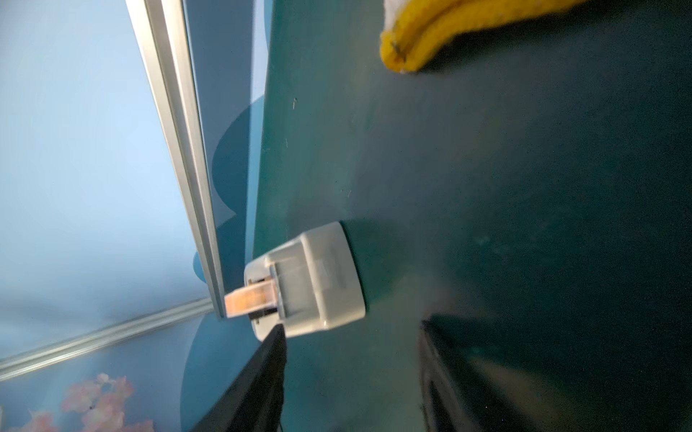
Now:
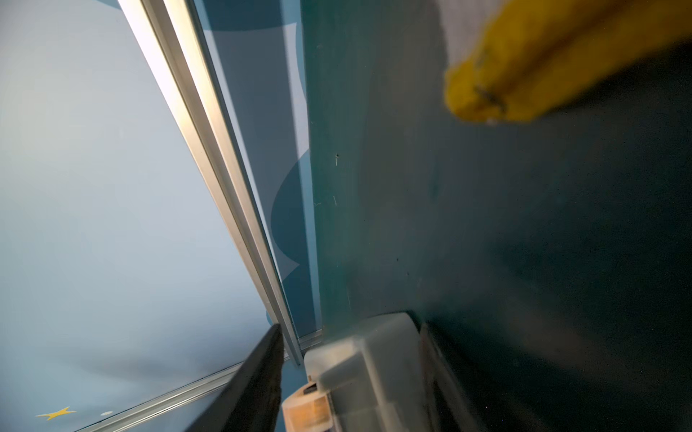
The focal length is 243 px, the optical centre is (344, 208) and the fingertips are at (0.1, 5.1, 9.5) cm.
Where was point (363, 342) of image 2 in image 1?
[303, 234]
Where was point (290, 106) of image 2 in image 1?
[249, 52]
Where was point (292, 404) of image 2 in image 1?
[235, 292]
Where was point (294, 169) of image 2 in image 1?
[244, 114]
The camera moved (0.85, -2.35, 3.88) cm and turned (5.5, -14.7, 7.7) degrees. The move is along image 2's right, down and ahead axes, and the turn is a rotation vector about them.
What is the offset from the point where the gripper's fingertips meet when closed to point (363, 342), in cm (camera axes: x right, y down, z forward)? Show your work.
In image 1: (303, 234)
Lens distortion: small
Without the rotation = (303, 234) rotated by (-5.5, 14.7, -7.7) degrees = (371, 259)
Disparity in y = 259 - 342 = -83 px
Pixels from centre = 259 - 208 = 51 px
Depth = (focal length * move down - pixels from centre * move ahead) / disparity = (243 * (-2.35) - 51 * 3.88) / (-83) = (-571.05 - 197.88) / (-83) = -768.93 / (-83) = 9.3 cm
Right of the camera: about 0.7 cm
Down from the camera: about 4.8 cm
Offset = (right, down, depth) - fingertips = (0.7, 4.8, 9.3) - (0.1, 5.1, 9.5) = (0.6, -0.3, -0.2) cm
Is that point where the fingertips would close? yes
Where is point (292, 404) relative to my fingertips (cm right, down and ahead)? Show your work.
In image 1: (235, 292)
Lens distortion: small
Without the rotation = (235, 292) rotated by (-5.5, 14.7, -7.7) degrees = (314, 321)
Disparity in y = 321 - 404 = -83 px
Pixels from centre = 321 - 208 = 113 px
Depth = (focal length * move down - pixels from centre * move ahead) / disparity = (243 * (-2.35) - 113 * 3.88) / (-83) = (-571.05 - 438.44) / (-83) = -1009.49 / (-83) = 12.2 cm
Right of the camera: about -2.7 cm
Down from the camera: about 9.2 cm
Offset = (right, down, depth) - fingertips = (-2.7, 9.2, 12.2) - (0.1, 5.1, 9.5) = (-2.8, 4.1, 2.7) cm
Is that point where the fingertips would close? no
